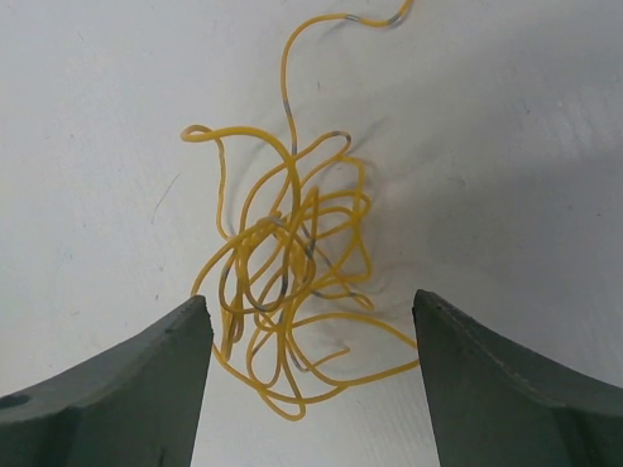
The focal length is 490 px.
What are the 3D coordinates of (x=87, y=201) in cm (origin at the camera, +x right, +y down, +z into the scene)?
(-12.2, -1.7, 26.9)

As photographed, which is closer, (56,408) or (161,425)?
(56,408)

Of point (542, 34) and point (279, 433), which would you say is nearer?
point (542, 34)

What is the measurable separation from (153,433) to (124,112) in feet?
0.60

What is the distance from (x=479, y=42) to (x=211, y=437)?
0.21 metres

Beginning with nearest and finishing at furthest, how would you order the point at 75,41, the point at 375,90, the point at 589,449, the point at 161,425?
the point at 589,449 < the point at 161,425 < the point at 375,90 < the point at 75,41

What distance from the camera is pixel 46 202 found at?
29.5 cm

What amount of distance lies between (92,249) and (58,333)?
3.13 inches

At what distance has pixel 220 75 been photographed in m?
0.20

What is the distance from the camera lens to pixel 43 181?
0.958 ft

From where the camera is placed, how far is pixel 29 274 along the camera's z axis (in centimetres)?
32.3

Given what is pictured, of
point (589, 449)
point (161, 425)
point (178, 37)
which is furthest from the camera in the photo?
point (178, 37)

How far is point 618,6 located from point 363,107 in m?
0.08

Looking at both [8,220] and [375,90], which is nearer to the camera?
[375,90]

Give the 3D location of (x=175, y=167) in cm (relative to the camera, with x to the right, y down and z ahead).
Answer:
(-6.2, -3.0, 22.5)

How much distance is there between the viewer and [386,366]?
179mm

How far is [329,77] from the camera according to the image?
173mm

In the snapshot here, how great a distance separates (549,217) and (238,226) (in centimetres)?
12.1

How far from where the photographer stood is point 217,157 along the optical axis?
0.21m

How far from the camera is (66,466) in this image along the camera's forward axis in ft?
0.21

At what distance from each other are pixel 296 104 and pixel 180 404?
114mm

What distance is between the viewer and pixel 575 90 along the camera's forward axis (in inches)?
5.16

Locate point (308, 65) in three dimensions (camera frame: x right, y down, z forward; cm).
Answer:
(-0.1, -6.0, 17.7)
